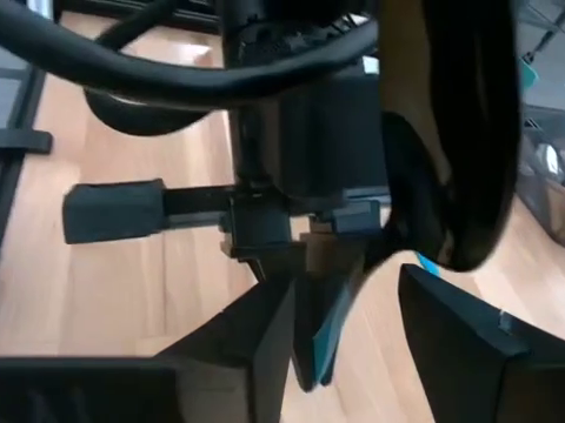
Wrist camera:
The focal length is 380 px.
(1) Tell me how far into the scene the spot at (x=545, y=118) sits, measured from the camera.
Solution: around 57.0cm
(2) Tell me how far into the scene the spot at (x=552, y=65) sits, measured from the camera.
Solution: around 338.1cm
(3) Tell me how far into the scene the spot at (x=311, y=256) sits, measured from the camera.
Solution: around 16.8cm
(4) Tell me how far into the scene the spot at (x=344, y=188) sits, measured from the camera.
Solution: around 11.2cm
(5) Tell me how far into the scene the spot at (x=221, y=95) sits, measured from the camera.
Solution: around 7.4cm
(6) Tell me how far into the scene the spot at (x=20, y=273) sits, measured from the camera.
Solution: around 28.3cm
